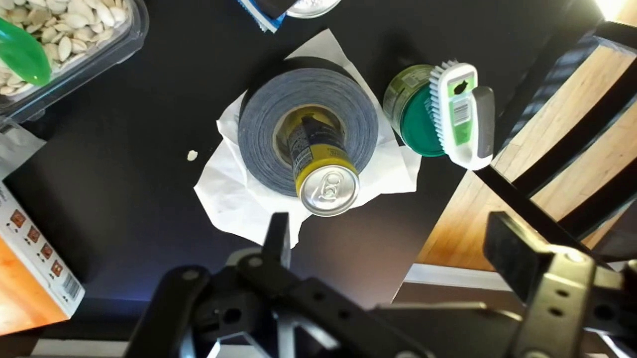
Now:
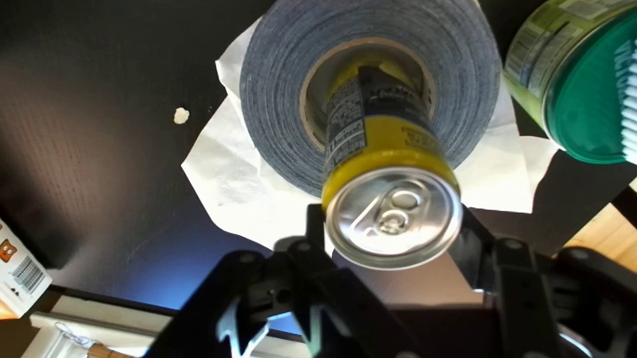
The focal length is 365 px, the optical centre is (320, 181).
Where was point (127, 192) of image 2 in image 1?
[150, 213]
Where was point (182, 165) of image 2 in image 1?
[194, 187]
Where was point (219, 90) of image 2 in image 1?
[217, 137]
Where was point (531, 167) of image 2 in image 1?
[408, 163]
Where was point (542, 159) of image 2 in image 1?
[415, 158]
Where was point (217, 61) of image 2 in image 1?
[217, 121]
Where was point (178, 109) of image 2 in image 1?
[190, 151]
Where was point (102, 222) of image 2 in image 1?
[129, 238]
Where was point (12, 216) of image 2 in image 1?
[57, 243]
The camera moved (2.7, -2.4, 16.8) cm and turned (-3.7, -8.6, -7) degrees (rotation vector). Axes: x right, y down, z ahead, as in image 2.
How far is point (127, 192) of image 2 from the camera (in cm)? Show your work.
Match in image 1: (150, 213)
Lens distortion: small
Corrected for the turn = (150, 213) rotated by (3.7, 8.6, 7) degrees = (212, 172)
Shift in x = 212 − 127 = 85 px
Pixels from centre = 212 − 320 = -108 px
Depth = (focal length × move right − pixels from centre × move ahead) ÷ shift = (365 × 2.7 − (-108) × 16.8) ÷ 85 = (985.5 − (-1814.4)) ÷ 85 = 2799.9 ÷ 85 = 32.9 cm
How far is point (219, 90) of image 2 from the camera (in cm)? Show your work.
Match in image 1: (217, 137)
Lens distortion: small
Corrected for the turn = (217, 137) rotated by (3.7, 8.6, 7) degrees = (281, 106)
Shift in x = 281 − 219 = 62 px
Pixels from centre = 281 − 320 = -39 px
Depth = (focal length × move right − pixels from centre × move ahead) ÷ shift = (365 × 2.7 − (-39) × 16.8) ÷ 62 = (985.5 − (-655.2)) ÷ 62 = 1640.7 ÷ 62 = 26.5 cm
